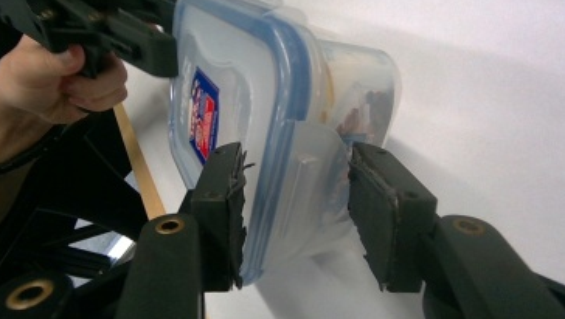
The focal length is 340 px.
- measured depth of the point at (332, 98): 9.4 cm
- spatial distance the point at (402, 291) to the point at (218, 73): 10.0 cm
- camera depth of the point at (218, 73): 13.3 cm
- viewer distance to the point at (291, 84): 8.5 cm
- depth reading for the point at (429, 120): 15.1 cm
